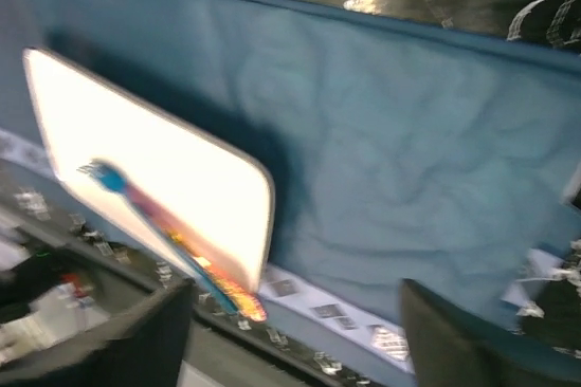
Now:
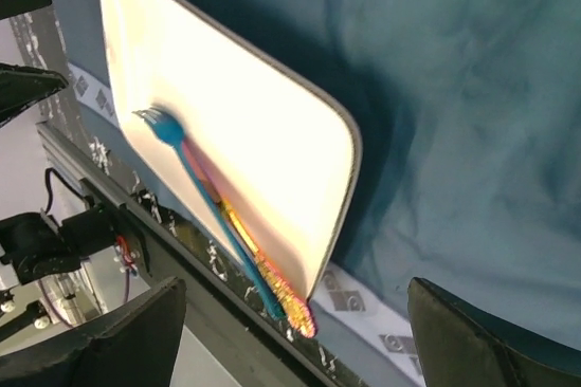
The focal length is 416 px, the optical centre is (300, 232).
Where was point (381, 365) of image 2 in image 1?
[318, 330]
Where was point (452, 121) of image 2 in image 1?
[326, 158]
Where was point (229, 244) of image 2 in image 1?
[180, 263]
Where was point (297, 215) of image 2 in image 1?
[234, 233]
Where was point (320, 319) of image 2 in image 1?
[267, 306]
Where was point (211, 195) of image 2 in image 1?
[157, 227]
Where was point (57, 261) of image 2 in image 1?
[12, 307]
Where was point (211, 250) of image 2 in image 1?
[160, 270]
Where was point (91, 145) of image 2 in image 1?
[16, 195]
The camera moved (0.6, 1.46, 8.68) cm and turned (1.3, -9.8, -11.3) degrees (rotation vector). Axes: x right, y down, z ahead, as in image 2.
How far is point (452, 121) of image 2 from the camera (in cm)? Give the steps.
In image 1: (326, 158)
Lens distortion: small
With the camera's turn undone = (326, 158) rotated by (-1.3, 9.8, 11.3) degrees = (412, 179)
Disparity in y = 179 − 121 = 58 px
Pixels from centre = 179 − 232 = -53 px
Depth = (focal length × move down − pixels from centre × move ahead) / disparity = (416 × 1.46 − (-53) × 8.68) / 58 = (607.36 − (-460.04)) / 58 = 1067.4 / 58 = 18.4 cm
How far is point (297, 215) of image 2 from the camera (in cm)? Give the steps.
In image 1: (234, 233)
Lens distortion: small
With the camera's turn undone = (234, 233) rotated by (-1.3, 9.8, 11.3) degrees = (305, 236)
Disparity in y = 236 − 215 = 21 px
Pixels from centre = 236 − 232 = 4 px
Depth = (focal length × move down − pixels from centre × move ahead) / disparity = (416 × 1.46 − 4 × 8.68) / 21 = (607.36 − 34.72) / 21 = 572.64 / 21 = 27.3 cm
